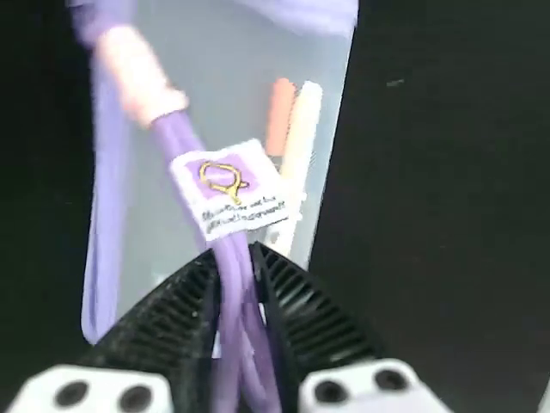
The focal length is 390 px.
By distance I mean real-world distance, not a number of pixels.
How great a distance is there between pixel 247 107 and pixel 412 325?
0.220 metres

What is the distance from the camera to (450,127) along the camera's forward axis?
27.7cm

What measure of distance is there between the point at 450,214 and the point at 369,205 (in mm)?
71

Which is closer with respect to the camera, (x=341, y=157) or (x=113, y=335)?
(x=113, y=335)

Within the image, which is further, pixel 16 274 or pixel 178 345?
pixel 16 274

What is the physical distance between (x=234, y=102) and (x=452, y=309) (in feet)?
0.807

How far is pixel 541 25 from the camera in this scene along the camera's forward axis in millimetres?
274

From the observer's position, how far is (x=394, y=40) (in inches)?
9.78

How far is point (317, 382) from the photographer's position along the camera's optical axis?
0.077 m

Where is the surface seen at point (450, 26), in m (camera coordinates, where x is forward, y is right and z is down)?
(0.256, 0.118, -0.116)

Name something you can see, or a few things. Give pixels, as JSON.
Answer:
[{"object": "orange pen", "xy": [280, 112]}, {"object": "cream pen", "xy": [302, 146]}]

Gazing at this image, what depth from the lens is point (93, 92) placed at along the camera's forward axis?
0.209 metres

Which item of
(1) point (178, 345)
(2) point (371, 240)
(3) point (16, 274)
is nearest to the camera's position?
(1) point (178, 345)

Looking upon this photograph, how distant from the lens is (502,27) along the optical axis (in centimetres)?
26.6

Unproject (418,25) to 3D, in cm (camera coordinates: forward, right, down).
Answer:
(25.0, 9.4, -11.3)

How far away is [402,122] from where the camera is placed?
0.871 ft

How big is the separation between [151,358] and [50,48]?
17.9 cm

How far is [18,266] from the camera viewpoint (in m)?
0.222
